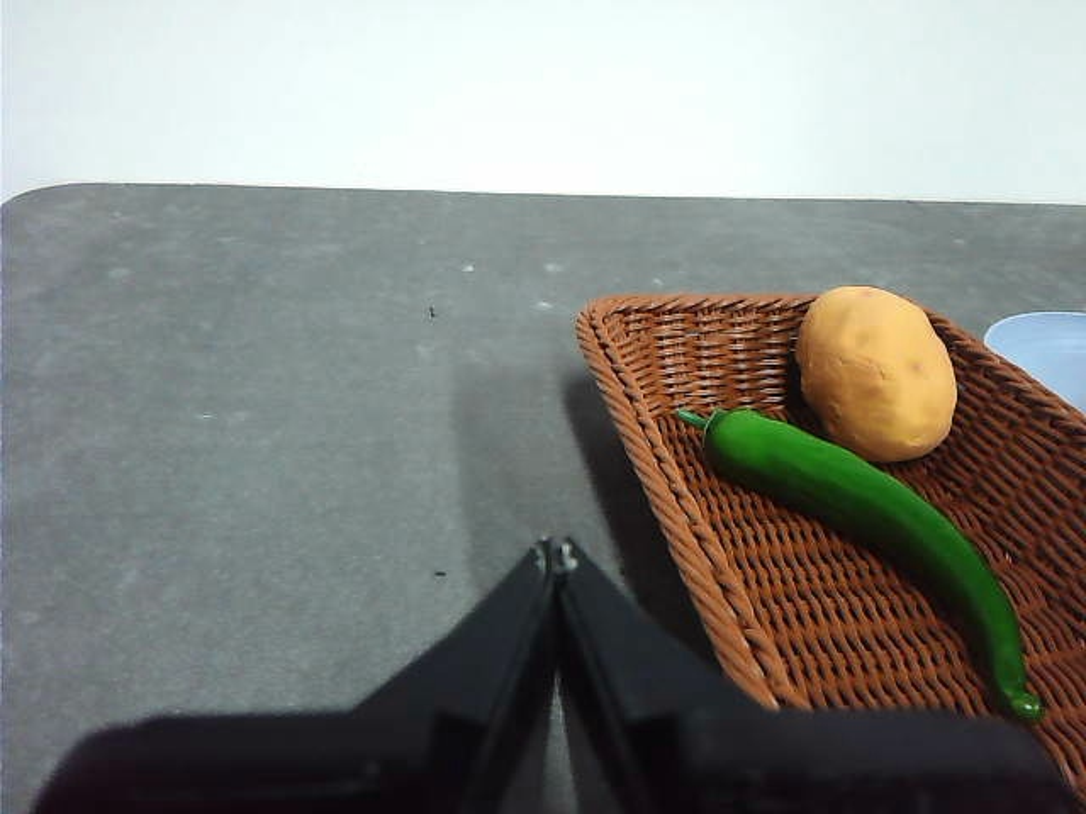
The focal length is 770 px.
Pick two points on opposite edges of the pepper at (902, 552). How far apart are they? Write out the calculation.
Physical size: about 14.1 cm
Edges: (730, 410), (1023, 652)
Size in the image = sqrt((1023 - 730)^2 + (652 - 410)^2) = 380 px
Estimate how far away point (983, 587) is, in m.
0.27
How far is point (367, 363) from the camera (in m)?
0.44
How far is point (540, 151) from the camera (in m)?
0.73
